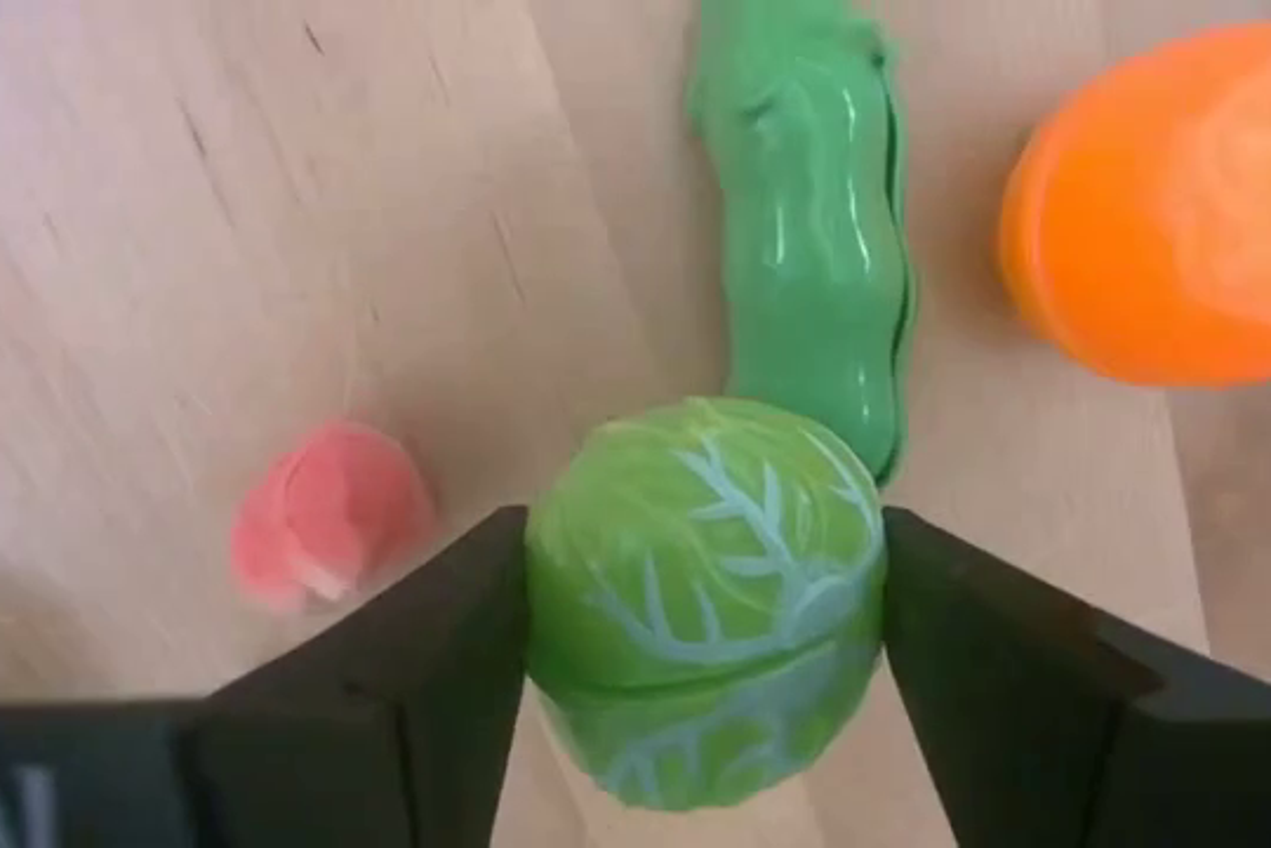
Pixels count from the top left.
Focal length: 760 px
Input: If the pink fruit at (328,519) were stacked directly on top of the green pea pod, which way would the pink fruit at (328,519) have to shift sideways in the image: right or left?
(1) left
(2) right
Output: 2
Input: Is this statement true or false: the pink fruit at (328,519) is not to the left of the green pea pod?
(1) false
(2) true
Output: 1
